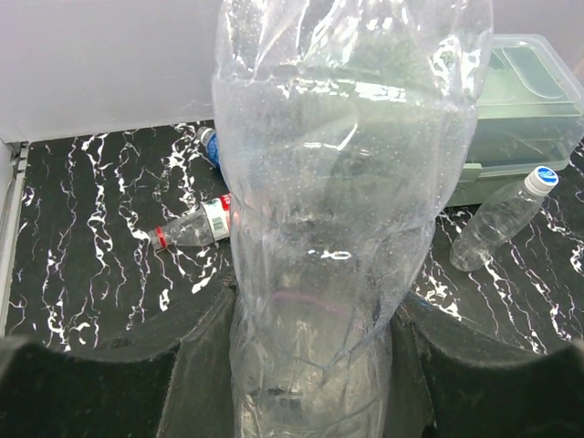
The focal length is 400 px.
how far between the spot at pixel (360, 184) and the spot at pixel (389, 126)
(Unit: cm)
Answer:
1.2 cm.
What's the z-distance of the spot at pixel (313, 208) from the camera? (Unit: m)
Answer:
0.078 m.
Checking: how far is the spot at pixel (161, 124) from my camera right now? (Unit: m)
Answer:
0.755 m.
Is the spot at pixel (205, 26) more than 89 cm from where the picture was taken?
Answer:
No.
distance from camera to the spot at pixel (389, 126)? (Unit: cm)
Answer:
7.5 cm.
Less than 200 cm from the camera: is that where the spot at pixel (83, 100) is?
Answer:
Yes.
